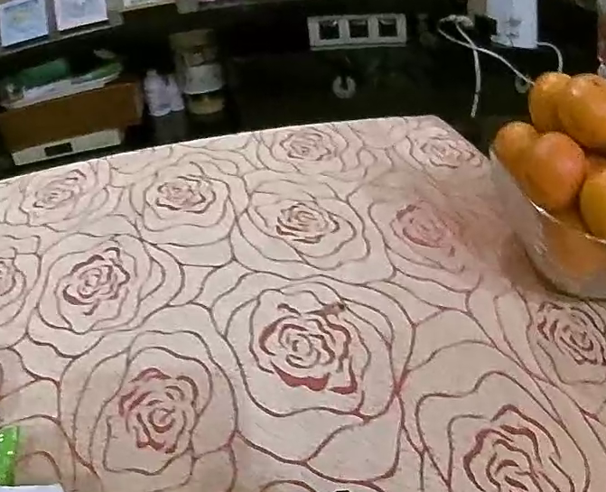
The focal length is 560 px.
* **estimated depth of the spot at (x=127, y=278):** 38.7 centimeters.
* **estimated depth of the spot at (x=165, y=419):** 27.7 centimeters.
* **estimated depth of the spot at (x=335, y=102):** 129.1 centimeters.
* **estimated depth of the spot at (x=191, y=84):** 143.7 centimeters.
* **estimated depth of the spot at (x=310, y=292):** 36.6 centimeters.
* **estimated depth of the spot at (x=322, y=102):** 128.7 centimeters.
